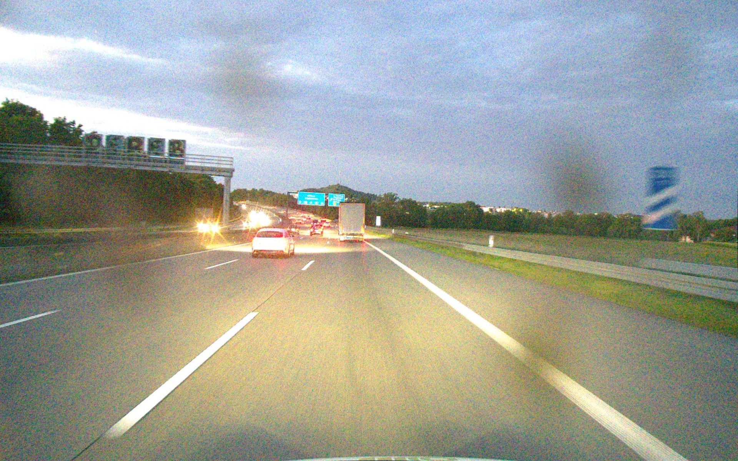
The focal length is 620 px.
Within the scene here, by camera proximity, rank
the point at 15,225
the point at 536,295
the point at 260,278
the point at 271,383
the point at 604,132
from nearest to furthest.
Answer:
the point at 271,383, the point at 536,295, the point at 604,132, the point at 260,278, the point at 15,225

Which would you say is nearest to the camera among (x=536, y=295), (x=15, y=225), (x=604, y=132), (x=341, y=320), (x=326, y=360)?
(x=326, y=360)

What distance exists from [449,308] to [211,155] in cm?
4862

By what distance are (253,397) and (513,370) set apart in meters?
2.79

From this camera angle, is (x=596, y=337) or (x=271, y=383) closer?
(x=271, y=383)

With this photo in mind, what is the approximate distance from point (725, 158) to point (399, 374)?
11920 millimetres

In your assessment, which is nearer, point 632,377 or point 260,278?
point 632,377

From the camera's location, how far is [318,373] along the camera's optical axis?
257 inches

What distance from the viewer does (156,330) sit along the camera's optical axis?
353 inches

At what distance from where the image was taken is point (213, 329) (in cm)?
914

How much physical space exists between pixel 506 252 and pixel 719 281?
14664 millimetres

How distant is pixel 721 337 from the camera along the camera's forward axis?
8921mm

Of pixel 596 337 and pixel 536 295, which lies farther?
pixel 536 295

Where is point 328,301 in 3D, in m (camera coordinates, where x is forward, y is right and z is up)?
(12.70, -0.95, -1.46)

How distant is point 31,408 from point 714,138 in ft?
49.5

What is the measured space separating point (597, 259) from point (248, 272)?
1121cm

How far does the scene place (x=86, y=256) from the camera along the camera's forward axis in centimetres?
2215

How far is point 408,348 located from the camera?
7905 millimetres

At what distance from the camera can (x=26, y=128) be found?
77.6 meters

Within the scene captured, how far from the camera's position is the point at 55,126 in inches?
3129

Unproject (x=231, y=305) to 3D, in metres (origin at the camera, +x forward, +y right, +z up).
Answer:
(12.03, -2.79, -1.45)

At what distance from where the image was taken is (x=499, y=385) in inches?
239

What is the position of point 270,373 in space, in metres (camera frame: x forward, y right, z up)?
(6.51, -1.10, -1.47)
